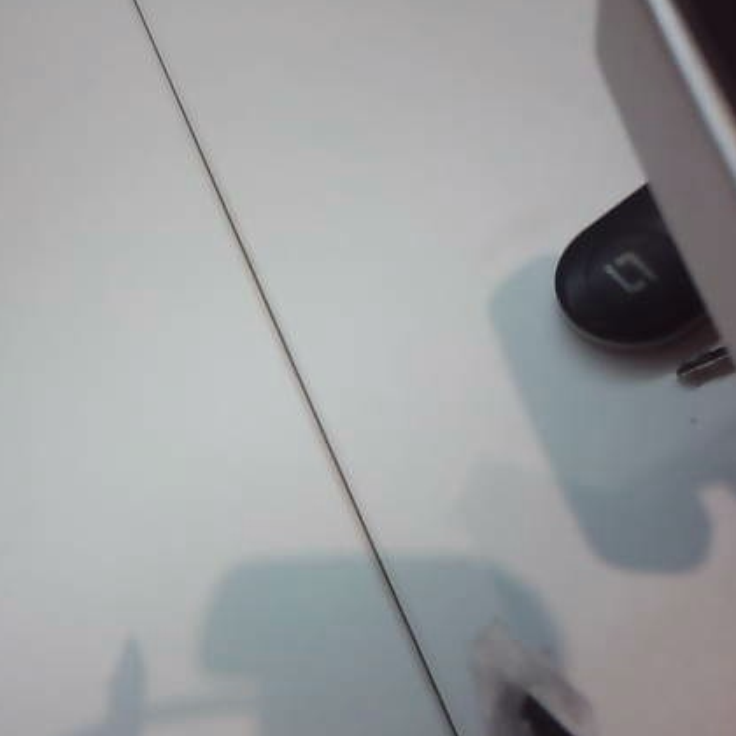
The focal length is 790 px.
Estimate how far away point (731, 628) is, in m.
0.171
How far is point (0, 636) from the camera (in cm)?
24.0
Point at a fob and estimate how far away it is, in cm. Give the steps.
Location: (629, 284)
Edges: (593, 223), (649, 344)
Size in pixels = √((649 − 593)² + (344 − 223)²) = 133 px
True size ≈ 3.3 cm
Distance = focal length × true size / size in pixels = 790 × 3.3 / 133 = 19.6 cm
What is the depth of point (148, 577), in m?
0.228
